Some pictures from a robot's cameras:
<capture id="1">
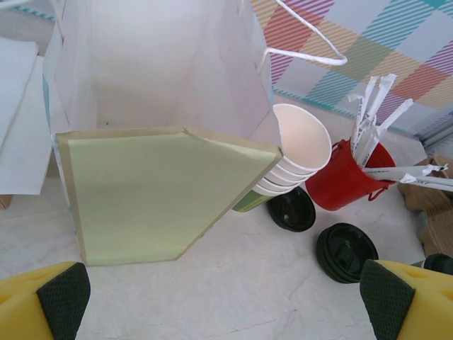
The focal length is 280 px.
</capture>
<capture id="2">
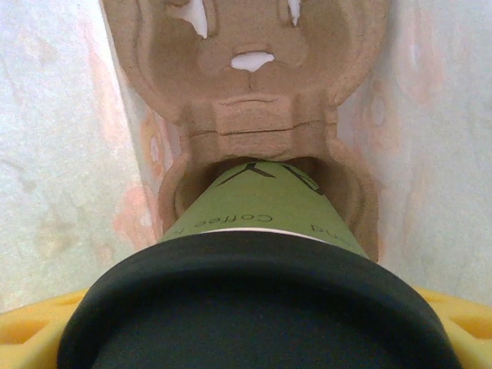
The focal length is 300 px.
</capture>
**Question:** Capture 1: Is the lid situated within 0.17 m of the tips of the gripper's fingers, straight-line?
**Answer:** no

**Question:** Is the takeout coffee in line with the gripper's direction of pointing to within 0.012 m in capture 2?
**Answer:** no

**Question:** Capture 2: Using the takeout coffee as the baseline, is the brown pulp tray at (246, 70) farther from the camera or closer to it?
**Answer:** farther

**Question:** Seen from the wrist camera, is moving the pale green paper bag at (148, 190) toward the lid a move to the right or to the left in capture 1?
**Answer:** right

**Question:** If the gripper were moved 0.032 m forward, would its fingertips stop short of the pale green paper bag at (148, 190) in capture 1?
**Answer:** yes

